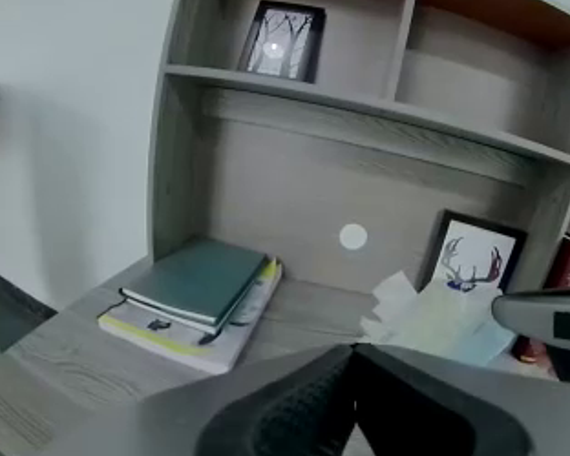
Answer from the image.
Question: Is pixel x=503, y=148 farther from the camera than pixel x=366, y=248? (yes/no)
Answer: No

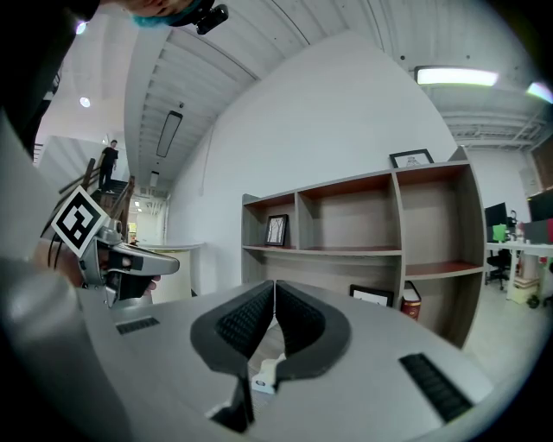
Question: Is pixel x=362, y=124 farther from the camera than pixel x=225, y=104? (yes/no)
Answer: No

